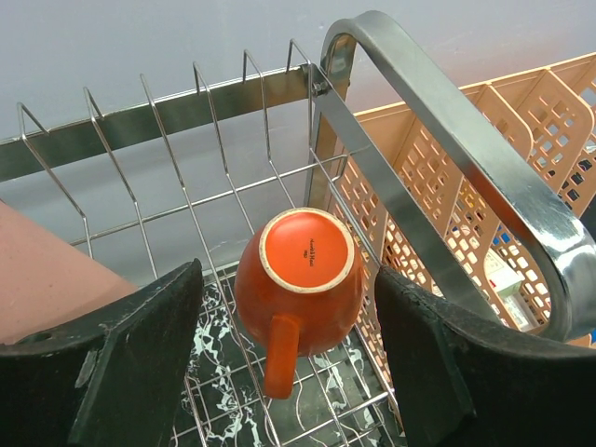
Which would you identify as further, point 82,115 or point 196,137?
point 196,137

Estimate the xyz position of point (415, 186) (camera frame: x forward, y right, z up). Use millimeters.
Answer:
(417, 142, 45)

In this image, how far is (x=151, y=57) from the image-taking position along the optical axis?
0.27 meters

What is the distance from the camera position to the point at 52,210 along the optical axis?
1.215 ft

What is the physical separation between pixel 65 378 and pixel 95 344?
0.01m

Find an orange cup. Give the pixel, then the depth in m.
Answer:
[303,280], 0.142 m

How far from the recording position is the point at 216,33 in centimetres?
27.4

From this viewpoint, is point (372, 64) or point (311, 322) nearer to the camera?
point (311, 322)

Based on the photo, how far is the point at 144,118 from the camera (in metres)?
0.23

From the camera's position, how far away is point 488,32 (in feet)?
1.20

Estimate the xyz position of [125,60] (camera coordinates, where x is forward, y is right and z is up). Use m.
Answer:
(0.268, -0.123, 0.122)

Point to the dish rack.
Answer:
(447, 140)

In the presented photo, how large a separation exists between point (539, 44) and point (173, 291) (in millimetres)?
487

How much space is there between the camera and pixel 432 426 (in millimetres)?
86

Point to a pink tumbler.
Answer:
(47, 270)

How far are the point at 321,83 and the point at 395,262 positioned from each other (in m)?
0.34

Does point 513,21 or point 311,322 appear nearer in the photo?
point 311,322

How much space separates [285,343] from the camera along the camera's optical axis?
147 millimetres

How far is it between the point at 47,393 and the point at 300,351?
0.368 ft

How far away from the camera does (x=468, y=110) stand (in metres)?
0.17
